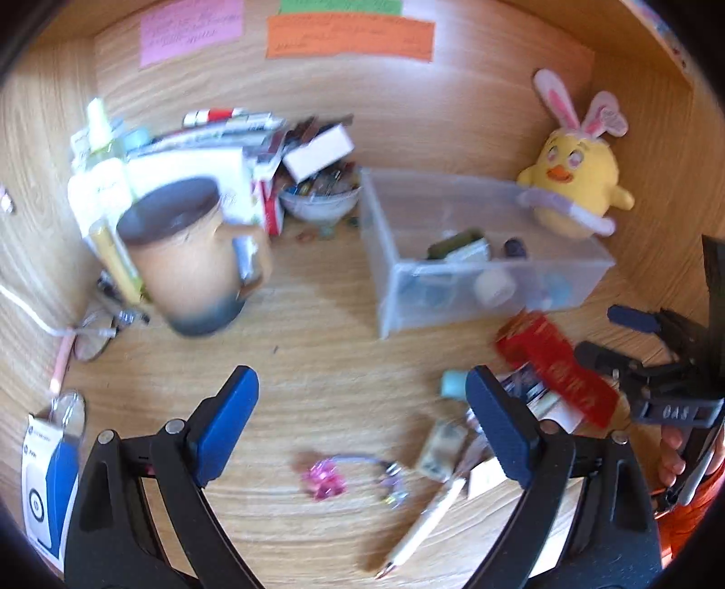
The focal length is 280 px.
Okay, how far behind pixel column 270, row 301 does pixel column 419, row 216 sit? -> 74 mm behind.
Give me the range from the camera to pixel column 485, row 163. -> Estimated at 387 mm.
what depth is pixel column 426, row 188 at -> 300 mm, roughly.
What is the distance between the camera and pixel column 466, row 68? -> I'd estimate 271 mm.
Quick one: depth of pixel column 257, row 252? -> That's 189 mm.
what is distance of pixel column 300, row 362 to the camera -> About 210 mm from the camera.
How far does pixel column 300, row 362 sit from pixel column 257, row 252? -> Around 90 mm.
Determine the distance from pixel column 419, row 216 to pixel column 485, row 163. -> About 186 mm.
